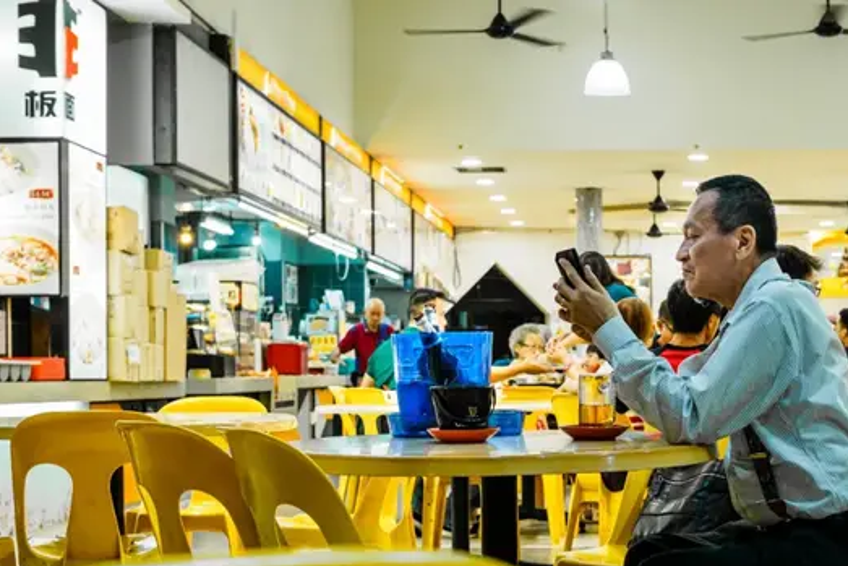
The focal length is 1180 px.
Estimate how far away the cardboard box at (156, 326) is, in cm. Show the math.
Opposite edges: (157, 307), (156, 344)
Actual span ≈ 19.5 cm
Span in the image = √((157 − 156)² + (344 − 307)²) = 37 px
Distance = focal length × actual span ÷ span in the image = 1180 × 19.5 ÷ 37 = 621.9 cm
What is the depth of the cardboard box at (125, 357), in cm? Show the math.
Opposite edges: (125, 338), (125, 382)
Actual span ≈ 21.8 cm
Span in the image = 382 − 338 = 44 px
Distance = focal length × actual span ÷ span in the image = 1180 × 21.8 ÷ 44 = 584.6 cm
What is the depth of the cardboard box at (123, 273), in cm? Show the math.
Opposite edges: (119, 251), (119, 295)
Actual span ≈ 22.2 cm
Span in the image = 295 − 251 = 44 px
Distance = focal length × actual span ÷ span in the image = 1180 × 22.2 ÷ 44 = 595.4 cm
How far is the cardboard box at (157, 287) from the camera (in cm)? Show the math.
Opposite edges: (159, 270), (159, 307)
Actual span ≈ 19.8 cm
Span in the image = 307 − 270 = 37 px
Distance = focal length × actual span ÷ span in the image = 1180 × 19.8 ÷ 37 = 631.5 cm
